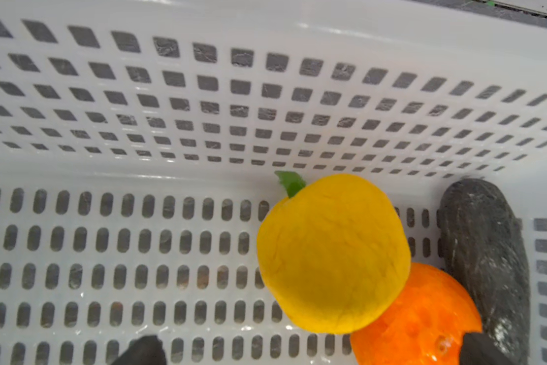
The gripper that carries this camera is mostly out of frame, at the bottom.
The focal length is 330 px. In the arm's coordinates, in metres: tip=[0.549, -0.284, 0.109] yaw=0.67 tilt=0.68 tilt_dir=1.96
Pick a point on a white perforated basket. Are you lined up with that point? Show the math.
White perforated basket: pixel (83, 4)
Spot straight below the gripper: (266, 305)
Error right in the picture ≈ -0.057 m
Error up in the picture ≈ 0.082 m
Picture right, in the arm's axes = (cos(yaw), sin(yaw)) = (cos(0.67), sin(0.67)) = (0.784, 0.621)
Picture up, in the arm's axes = (-sin(yaw), cos(yaw)) = (-0.621, 0.784)
Move = error right × picture right + error up × picture up = -0.057 × (0.784, 0.621) + 0.082 × (-0.621, 0.784) = (-0.096, 0.029) m
Target = tip + move = (0.549, -0.284) + (-0.096, 0.029) = (0.453, -0.255) m
Distance to move = √((-0.096)² + 0.029²) = 0.100 m
Lined up (within 0.02 m)? 0.100 ≥ 0.02, so no
